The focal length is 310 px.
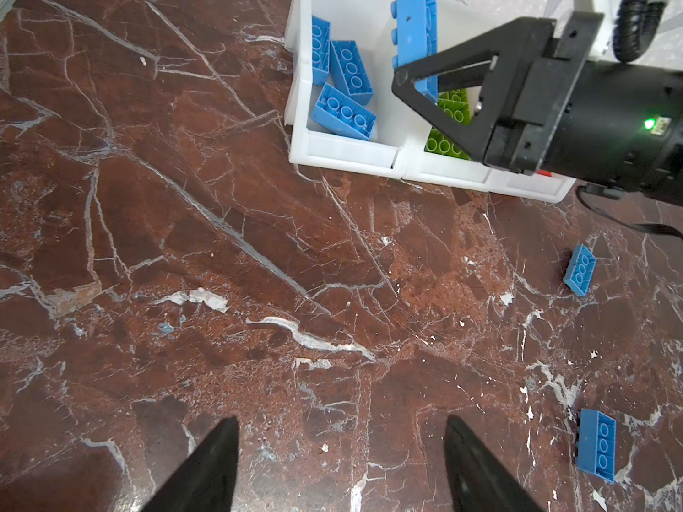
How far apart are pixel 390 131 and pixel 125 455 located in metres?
0.352

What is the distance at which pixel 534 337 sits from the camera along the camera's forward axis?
380 millimetres

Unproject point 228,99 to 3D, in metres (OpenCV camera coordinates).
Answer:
(-0.112, -0.144, 0.307)

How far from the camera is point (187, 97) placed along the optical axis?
29.2cm

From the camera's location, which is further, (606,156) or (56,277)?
(56,277)

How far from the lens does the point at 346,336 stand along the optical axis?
295 millimetres

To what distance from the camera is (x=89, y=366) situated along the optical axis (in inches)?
8.73

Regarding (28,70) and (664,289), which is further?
(664,289)

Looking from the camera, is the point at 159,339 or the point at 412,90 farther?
the point at 159,339

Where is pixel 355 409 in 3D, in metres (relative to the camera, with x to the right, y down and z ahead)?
(0.013, 0.132, 0.282)

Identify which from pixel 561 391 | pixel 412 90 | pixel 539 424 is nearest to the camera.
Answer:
pixel 412 90

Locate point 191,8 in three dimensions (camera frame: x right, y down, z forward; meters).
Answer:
(-0.152, -0.234, 0.314)

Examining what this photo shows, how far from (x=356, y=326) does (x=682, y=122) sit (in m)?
0.246

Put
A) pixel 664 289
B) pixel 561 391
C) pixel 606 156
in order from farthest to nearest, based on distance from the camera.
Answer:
1. pixel 664 289
2. pixel 561 391
3. pixel 606 156

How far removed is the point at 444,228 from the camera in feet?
1.208

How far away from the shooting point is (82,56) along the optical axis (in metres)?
0.267

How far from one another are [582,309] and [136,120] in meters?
0.563

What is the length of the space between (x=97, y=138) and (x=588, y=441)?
1.894 feet

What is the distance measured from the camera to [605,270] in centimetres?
46.0

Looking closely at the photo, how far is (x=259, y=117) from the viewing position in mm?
314

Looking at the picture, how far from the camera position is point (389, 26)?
13.58 inches

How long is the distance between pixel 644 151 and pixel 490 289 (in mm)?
238

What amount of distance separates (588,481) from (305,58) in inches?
20.58
